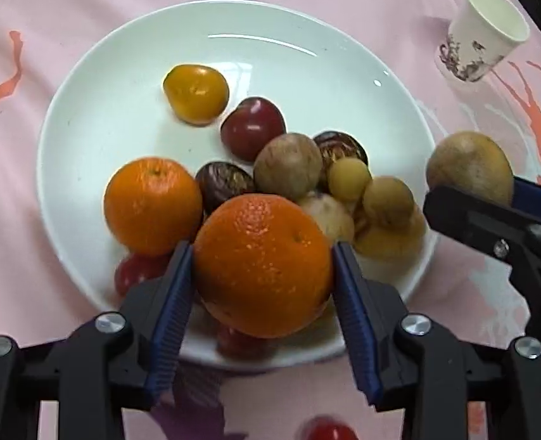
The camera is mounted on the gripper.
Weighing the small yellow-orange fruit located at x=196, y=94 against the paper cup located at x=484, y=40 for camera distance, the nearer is the small yellow-orange fruit.
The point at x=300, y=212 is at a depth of 4.6 inches.
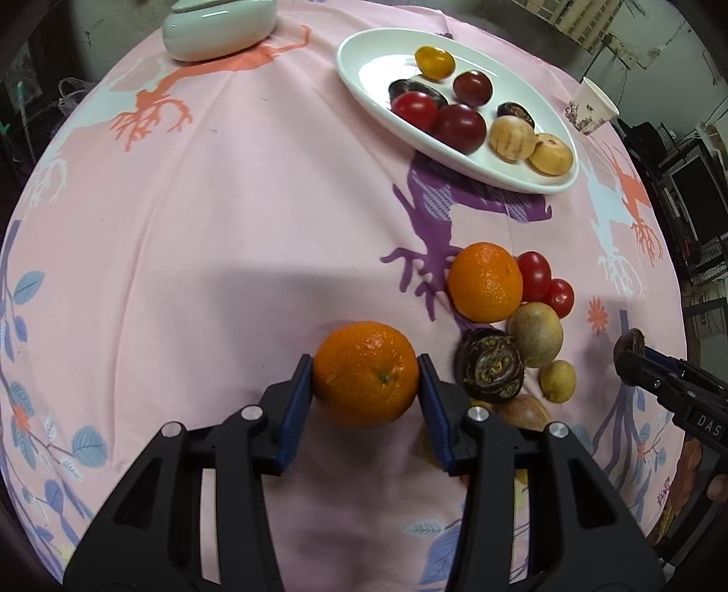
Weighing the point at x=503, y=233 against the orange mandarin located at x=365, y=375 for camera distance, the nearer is the orange mandarin located at x=365, y=375.
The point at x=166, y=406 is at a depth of 4.4 inches.
